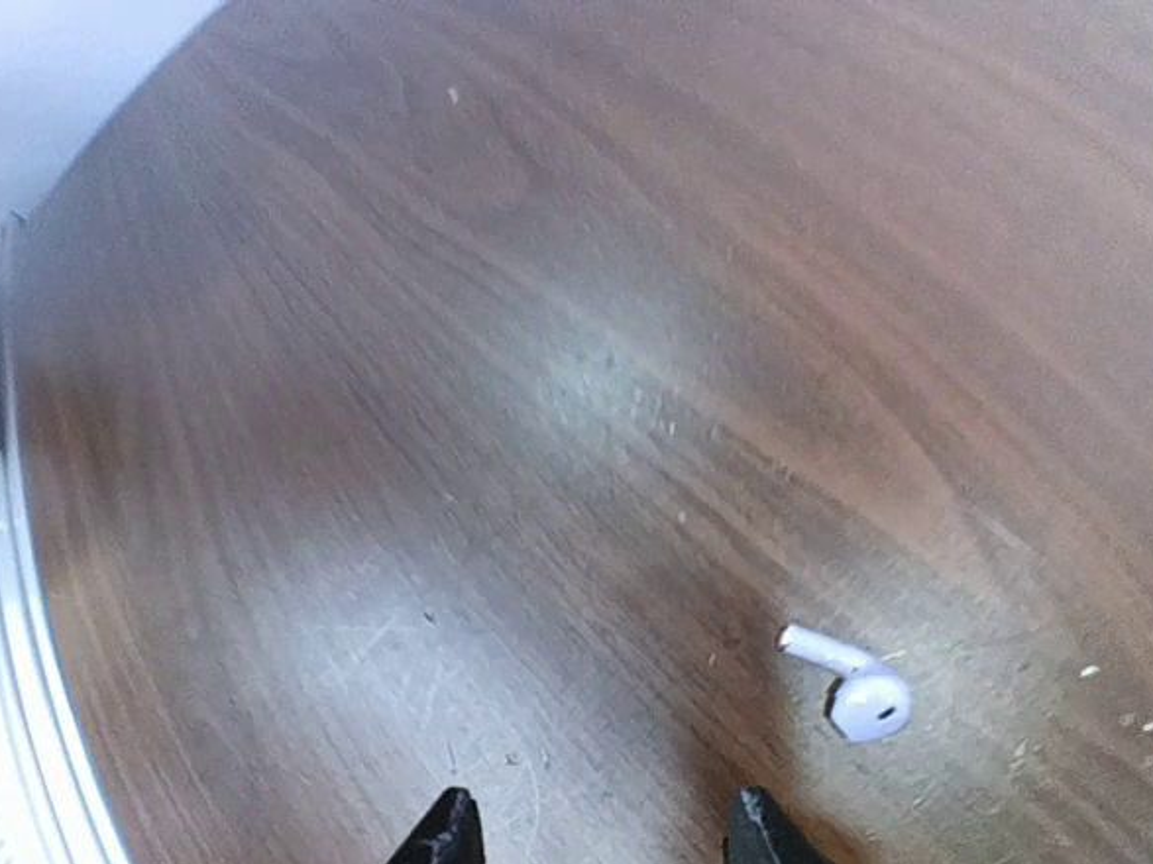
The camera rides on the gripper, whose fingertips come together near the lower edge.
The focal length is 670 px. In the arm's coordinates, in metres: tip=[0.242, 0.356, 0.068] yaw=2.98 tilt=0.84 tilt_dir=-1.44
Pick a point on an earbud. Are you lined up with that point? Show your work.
Earbud: at (869, 707)
Spot straight below the gripper: (673, 790)
Gap right in the picture ≈ 0.044 m
Gap up in the picture ≈ 0.016 m
Picture right, in the arm's axes = (cos(yaw), sin(yaw)) = (cos(2.98), sin(2.98)) = (-0.987, 0.161)
Picture up, in the arm's axes = (-sin(yaw), cos(yaw)) = (-0.161, -0.987)
Move = gap right × picture right + gap up × picture up = 0.044 × (-0.987, 0.161) + 0.016 × (-0.161, -0.987) = (-0.046, -0.009) m
New position = tip + move = (0.242, 0.356) + (-0.046, -0.009) = (0.196, 0.347) m
Distance to move = √((-0.046)² + (-0.009)²) = 0.047 m
Lined up (within 0.02 m)? 0.047 ≥ 0.02, so no
